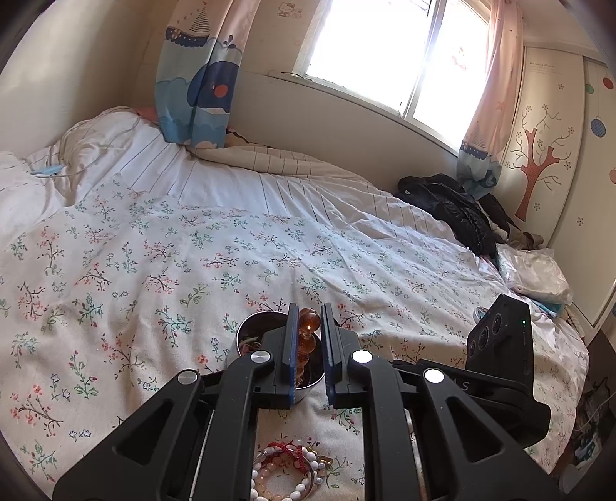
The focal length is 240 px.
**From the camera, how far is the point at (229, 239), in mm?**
431 millimeters

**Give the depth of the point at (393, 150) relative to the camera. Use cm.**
112.9 centimeters

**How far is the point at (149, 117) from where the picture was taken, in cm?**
62.6 centimeters

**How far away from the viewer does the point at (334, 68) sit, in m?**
1.006 meters

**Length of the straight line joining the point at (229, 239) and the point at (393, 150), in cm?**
106.1 centimeters

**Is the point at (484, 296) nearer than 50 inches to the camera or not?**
Yes

